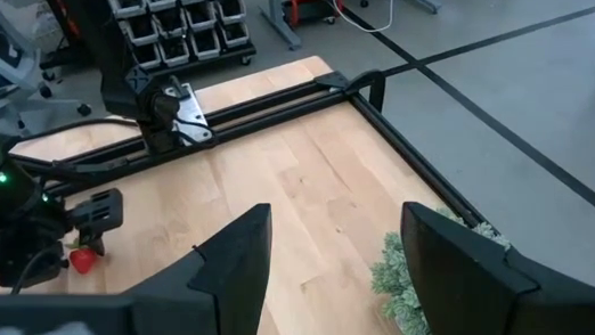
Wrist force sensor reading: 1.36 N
<question>Based on this photo, what's the distance between the green spiky ball at (396,276) and the point at (352,244), in millimetres? No need to be exact. Just the number.</question>
<answer>142</answer>
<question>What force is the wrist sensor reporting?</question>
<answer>1.36 N</answer>
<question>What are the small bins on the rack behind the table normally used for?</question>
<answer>They are normally used for storing and sorting small parts or items.</answer>
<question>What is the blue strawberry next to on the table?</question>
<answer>The strawberry is red, not blue; it's by the other gripper.</answer>
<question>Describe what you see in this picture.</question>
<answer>A light wooden tabletop with black metal rails along its edges stands on a grey floor. Black gripper fingers reach in from the bottom, with a pale green plant-like object by the right one, and another robot arm is at the left near a small red object. Behind the table there is a rack of small bins and part of a chair.</answer>
